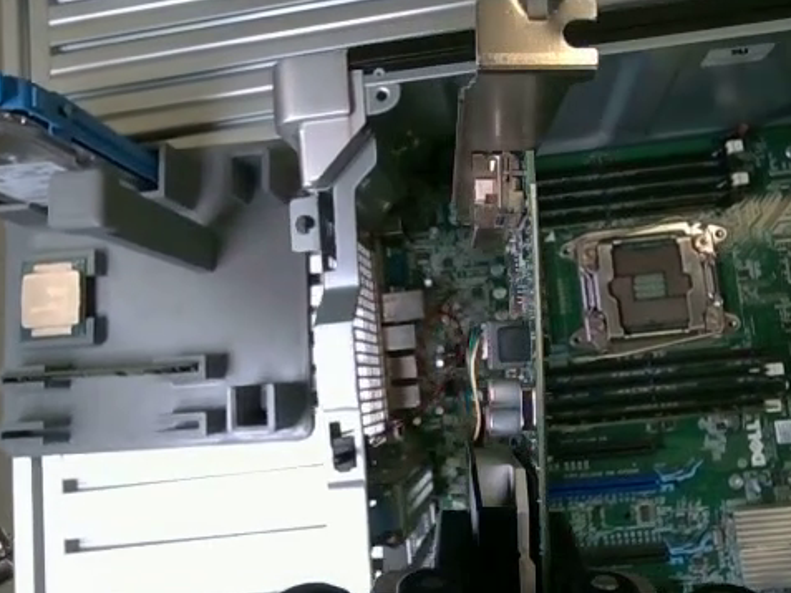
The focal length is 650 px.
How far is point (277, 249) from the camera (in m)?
0.445
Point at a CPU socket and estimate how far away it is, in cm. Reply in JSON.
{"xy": [649, 277], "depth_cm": 40.2}
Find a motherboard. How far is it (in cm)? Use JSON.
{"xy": [679, 335], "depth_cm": 39.6}
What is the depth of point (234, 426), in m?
0.393
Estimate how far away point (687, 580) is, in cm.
37.7
